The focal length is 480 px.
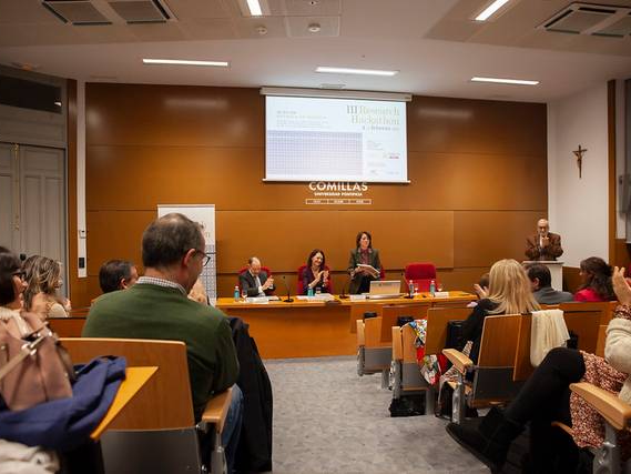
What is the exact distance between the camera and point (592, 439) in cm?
200

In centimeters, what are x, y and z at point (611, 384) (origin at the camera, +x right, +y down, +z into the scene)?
(129, 64, 208)

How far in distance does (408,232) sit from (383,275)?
89 cm

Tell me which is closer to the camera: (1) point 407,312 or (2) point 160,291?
(2) point 160,291

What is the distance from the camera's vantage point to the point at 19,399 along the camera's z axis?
0.99 meters

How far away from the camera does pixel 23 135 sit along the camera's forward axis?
20.8ft

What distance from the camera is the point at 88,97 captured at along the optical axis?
682 centimetres

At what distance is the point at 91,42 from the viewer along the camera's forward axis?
538 cm

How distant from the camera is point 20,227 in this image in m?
6.37

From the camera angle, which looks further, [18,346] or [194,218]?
[194,218]

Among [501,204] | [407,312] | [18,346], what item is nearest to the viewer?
[18,346]

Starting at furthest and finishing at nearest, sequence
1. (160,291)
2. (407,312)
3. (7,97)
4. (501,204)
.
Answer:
1. (501,204)
2. (7,97)
3. (407,312)
4. (160,291)

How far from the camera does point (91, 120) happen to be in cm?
683

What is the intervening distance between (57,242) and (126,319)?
5.76m

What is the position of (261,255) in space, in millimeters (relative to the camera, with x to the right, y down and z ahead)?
(-812, 282, 7204)

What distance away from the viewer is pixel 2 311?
135 cm

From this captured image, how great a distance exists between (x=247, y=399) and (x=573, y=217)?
278 inches

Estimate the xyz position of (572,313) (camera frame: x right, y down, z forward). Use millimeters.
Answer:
(1543, 459, 2871)

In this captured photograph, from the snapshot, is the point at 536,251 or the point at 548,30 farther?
the point at 536,251

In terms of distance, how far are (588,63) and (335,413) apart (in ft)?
18.3

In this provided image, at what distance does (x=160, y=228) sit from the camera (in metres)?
1.91

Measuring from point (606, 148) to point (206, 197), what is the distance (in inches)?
234

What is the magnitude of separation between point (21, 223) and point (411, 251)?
18.2 feet
